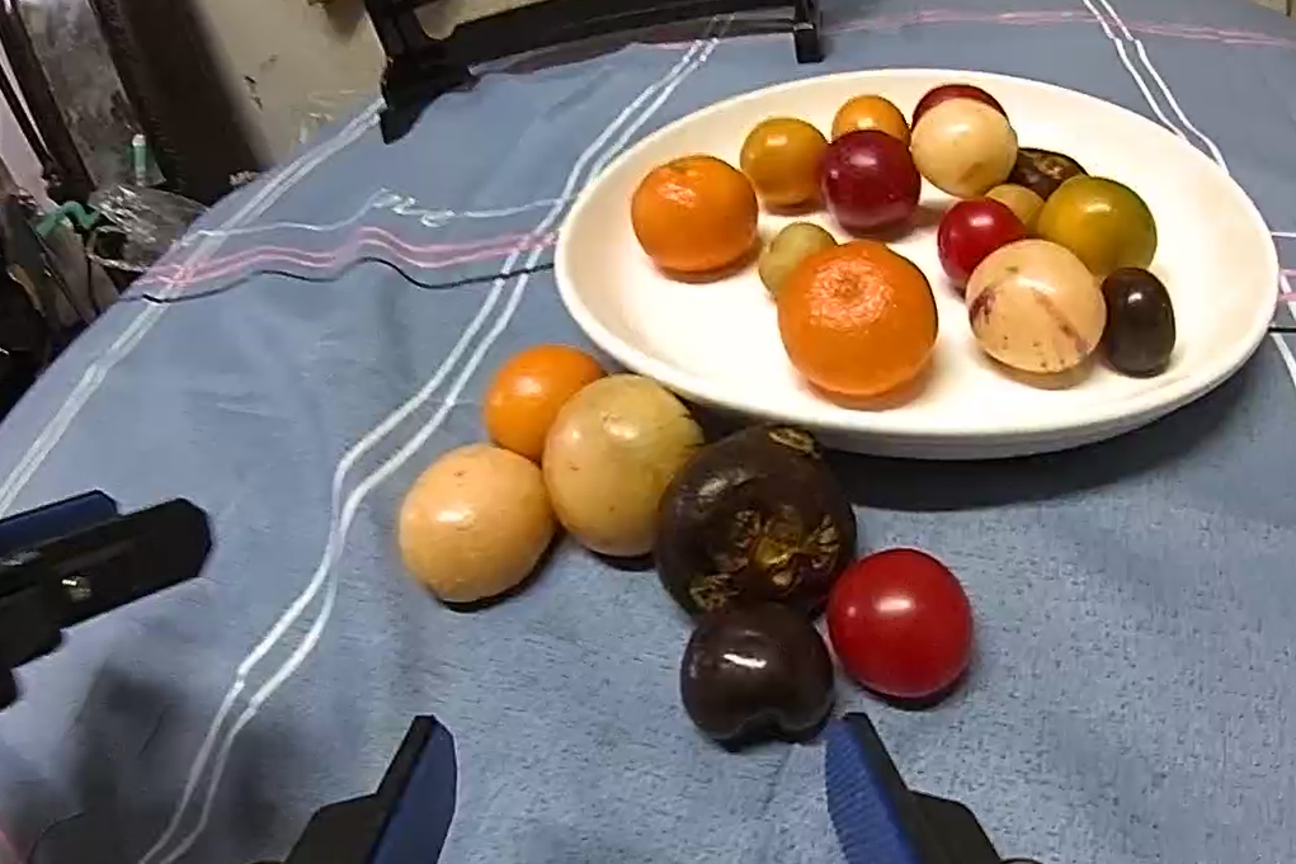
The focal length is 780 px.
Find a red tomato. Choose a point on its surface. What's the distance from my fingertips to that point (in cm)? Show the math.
Where the fingertips would meet: pixel (651, 749), depth ≈ 12.9 cm
Red tomato: pixel (900, 622), depth ≈ 15.0 cm
Forward = object depth − fingertip depth = 15.0 − 12.9 = 2.1 cm
Right of the fingertips ≈ 5.0 cm
Down from the fingertips ≈ -1.9 cm
Straight-line distance = √(forward² + right² + down²) = √(2.1² + 5.0² + (-1.9)²) = 5.7 cm
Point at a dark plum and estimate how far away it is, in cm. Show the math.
Pixel: (758, 673)
Opposite edges: (679, 683), (833, 665)
Span in the image = √((833 − 679)² + (683 − 665)²) = 155 px
True span ≈ 3.2 cm
Distance = focal length × true span / span in the image = 780 × 3.2 / 155 = 16.1 cm
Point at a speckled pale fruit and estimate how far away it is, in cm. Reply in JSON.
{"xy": [1033, 305], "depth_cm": 18.6}
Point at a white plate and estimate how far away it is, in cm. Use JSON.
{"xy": [1215, 366], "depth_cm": 15.5}
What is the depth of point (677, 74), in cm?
47.8
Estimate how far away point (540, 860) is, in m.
0.156
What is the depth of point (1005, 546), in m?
0.175
